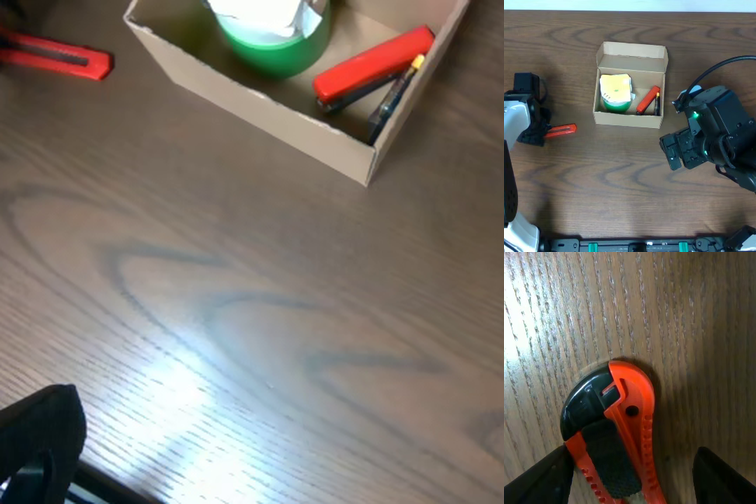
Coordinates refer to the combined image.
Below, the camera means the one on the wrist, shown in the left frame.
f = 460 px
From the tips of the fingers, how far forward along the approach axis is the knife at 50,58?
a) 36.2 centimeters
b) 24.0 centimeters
a)
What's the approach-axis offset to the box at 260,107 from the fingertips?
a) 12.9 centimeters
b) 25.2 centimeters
b)
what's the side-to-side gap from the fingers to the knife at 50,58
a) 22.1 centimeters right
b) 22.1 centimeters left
b)
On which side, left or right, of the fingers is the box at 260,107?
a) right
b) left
b)
